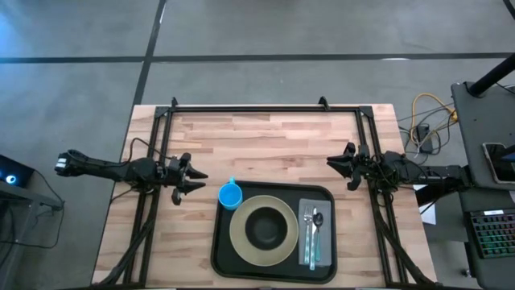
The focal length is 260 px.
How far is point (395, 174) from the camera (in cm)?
83.1
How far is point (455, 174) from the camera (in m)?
0.85
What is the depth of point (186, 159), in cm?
89.9
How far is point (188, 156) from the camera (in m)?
0.91
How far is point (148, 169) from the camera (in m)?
0.78
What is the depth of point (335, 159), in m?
0.89
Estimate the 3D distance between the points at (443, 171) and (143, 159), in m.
0.98
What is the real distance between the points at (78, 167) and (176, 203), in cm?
34.4
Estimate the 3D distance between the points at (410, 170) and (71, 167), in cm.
112.4
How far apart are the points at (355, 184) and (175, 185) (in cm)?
58.5
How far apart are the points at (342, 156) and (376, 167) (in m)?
0.11
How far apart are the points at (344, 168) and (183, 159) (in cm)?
55.8
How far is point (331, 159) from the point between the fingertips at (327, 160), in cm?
1.7
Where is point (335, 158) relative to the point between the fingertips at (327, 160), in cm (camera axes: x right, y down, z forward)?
3.1, -0.8, 0.1
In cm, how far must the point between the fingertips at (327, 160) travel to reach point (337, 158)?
3.7
